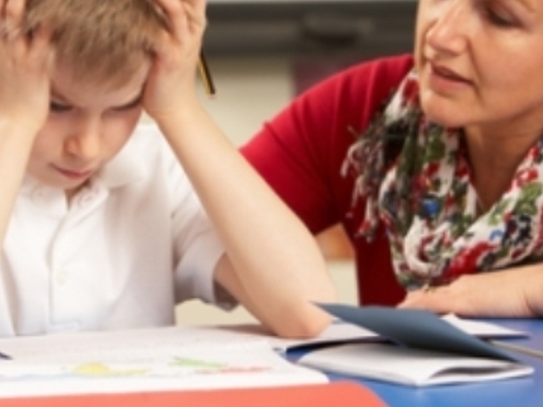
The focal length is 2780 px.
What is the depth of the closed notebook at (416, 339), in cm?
173.5
